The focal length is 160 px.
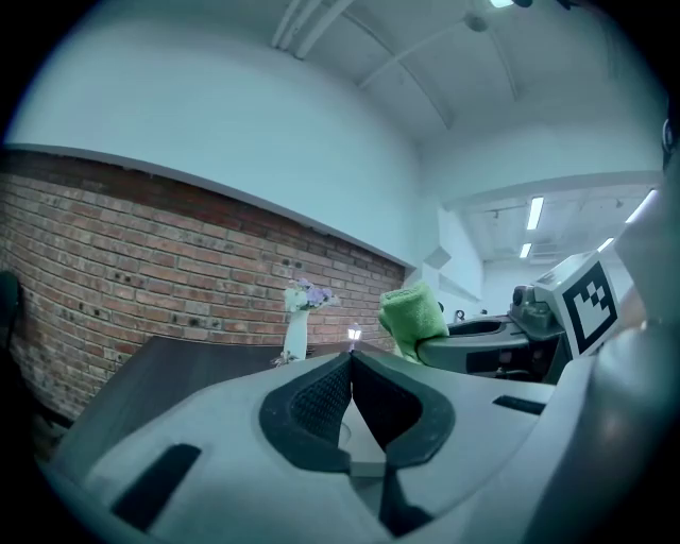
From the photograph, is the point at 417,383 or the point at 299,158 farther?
the point at 299,158

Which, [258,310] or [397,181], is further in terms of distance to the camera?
[397,181]

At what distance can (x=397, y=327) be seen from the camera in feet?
0.453

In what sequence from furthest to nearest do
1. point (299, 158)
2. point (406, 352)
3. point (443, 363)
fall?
1. point (299, 158)
2. point (406, 352)
3. point (443, 363)

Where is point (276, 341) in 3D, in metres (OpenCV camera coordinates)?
(-0.344, 0.358, 0.755)

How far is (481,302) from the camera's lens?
3.741m

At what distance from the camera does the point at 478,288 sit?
3.471 m

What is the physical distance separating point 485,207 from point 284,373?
3.400 meters

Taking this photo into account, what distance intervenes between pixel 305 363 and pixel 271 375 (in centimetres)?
2.1

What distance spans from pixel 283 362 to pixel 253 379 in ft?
1.675

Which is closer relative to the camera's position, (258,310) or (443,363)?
(443,363)

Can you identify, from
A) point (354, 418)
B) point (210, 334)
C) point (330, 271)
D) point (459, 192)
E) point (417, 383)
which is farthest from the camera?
point (459, 192)

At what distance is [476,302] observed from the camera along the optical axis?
11.892ft

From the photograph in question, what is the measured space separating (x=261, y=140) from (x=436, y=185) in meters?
1.591

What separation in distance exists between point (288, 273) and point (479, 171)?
1.853 m

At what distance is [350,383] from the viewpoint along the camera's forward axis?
0.097 metres

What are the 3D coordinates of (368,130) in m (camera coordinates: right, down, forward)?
(0.200, -1.163, 1.051)

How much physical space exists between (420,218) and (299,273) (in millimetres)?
1266

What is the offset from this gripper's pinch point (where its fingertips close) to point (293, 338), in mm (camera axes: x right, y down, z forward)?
(-203, 206, 477)

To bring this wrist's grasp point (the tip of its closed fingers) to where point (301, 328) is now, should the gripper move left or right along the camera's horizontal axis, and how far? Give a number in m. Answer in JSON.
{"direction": "left", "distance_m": 0.176}

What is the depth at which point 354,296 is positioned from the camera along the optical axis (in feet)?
3.578

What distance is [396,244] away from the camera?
1.192 metres

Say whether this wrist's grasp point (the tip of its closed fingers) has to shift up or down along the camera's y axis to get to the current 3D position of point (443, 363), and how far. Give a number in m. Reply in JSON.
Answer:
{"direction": "down", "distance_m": 0.030}

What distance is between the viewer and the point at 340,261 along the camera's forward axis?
102.7cm

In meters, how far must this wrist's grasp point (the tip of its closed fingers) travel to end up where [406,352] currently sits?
0.071

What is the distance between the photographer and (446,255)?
1390 mm

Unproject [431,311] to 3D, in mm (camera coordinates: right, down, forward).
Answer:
(78, 35, 129)
